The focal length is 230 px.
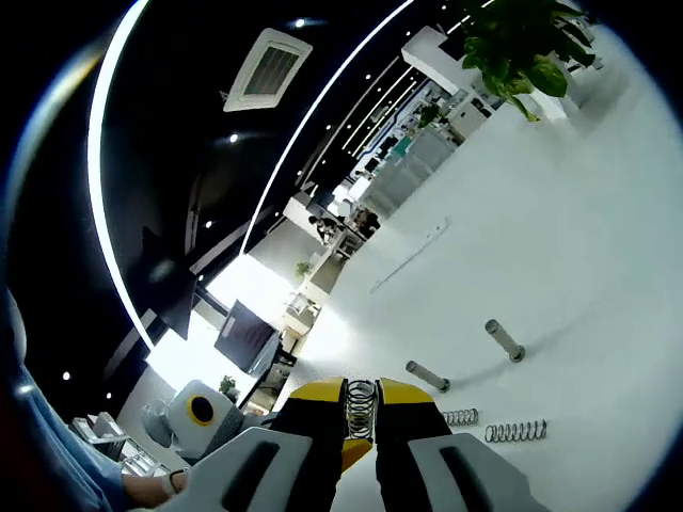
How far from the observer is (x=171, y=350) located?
282.2 cm

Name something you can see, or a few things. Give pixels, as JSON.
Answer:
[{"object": "loose coil spring", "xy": [515, 432]}]

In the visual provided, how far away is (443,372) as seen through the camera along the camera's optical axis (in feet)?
0.752

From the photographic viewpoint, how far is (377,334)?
44.0 cm

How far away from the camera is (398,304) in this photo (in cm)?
45.1

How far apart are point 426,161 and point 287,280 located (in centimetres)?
410.9

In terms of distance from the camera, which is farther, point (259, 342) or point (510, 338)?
point (259, 342)

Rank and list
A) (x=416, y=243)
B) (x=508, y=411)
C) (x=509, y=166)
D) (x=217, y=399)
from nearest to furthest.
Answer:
(x=508, y=411) → (x=217, y=399) → (x=509, y=166) → (x=416, y=243)

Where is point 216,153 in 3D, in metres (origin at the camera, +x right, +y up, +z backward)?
(-1.524, 1.335, -1.945)

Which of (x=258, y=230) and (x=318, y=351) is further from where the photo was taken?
(x=258, y=230)

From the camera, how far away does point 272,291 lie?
438.9cm

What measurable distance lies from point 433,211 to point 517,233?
0.386m

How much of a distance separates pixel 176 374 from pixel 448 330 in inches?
167.70

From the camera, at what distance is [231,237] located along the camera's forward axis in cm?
341.7

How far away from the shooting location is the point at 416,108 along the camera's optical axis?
13.413ft

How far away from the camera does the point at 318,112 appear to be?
3191mm

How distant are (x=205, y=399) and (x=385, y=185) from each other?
1.171 m

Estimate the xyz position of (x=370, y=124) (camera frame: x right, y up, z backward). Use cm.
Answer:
(44.1, 344.0, -444.8)
